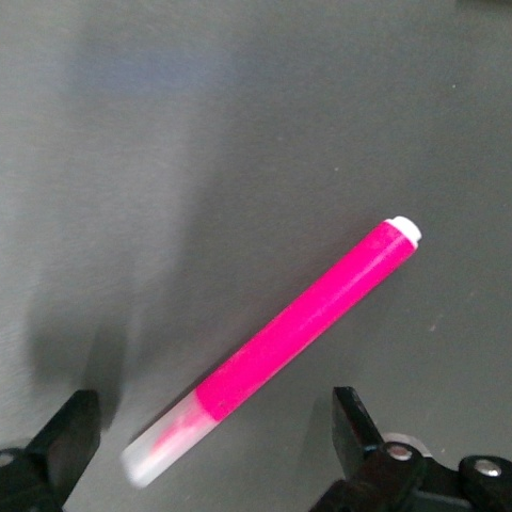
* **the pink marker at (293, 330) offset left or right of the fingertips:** Right: 3 cm
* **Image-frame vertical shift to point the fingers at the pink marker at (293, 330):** Up
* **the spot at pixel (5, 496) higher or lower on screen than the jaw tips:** Lower
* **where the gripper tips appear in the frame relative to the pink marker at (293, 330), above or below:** Below
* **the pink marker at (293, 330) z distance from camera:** 14 cm
